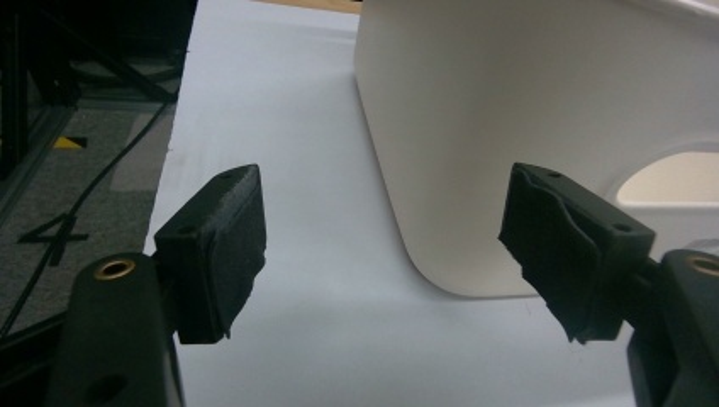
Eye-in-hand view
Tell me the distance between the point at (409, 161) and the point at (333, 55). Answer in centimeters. 20.6 centimeters
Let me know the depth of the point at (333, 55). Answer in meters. About 0.348 meters from the camera.
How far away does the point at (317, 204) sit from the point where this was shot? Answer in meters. The point at (317, 204) sits about 0.217 meters away.
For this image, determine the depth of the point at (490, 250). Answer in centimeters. Close to 15.5 centimeters.
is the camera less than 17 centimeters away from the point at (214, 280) Yes
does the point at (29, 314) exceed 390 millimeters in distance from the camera Yes
